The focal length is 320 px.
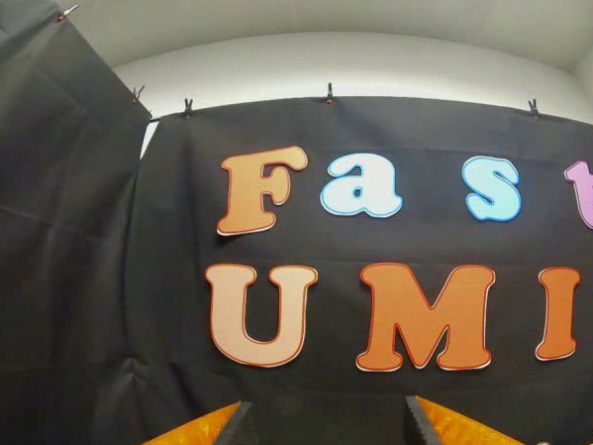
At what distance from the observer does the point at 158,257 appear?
100.2cm

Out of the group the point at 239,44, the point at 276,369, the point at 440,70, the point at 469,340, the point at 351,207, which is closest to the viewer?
the point at 469,340

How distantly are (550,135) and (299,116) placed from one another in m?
0.98

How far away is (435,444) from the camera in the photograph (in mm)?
81

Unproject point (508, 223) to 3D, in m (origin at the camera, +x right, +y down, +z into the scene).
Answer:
(0.621, -0.016, 0.787)

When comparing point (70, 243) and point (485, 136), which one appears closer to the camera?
point (70, 243)

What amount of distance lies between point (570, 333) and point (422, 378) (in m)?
0.50

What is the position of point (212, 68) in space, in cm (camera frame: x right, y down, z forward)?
(-63.4, -130.0, 203.4)

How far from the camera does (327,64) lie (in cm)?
184.4

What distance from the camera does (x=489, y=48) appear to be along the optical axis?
1878 millimetres

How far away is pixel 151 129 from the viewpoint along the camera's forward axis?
1.29 meters

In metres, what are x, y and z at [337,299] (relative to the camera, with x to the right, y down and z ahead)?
(0.108, 0.235, 0.823)

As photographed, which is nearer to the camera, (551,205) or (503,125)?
(551,205)

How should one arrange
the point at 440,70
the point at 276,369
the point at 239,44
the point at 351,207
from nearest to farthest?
the point at 276,369 → the point at 351,207 → the point at 440,70 → the point at 239,44

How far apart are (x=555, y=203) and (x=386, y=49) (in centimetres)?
171.6

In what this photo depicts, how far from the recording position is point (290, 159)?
1.06 m

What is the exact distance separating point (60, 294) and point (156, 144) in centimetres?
79.5

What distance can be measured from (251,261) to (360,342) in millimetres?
413

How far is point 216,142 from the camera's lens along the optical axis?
118.7cm

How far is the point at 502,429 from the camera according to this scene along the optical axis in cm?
56.1

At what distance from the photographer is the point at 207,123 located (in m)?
1.25

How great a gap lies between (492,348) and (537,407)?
289 mm

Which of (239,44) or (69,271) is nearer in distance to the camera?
(69,271)
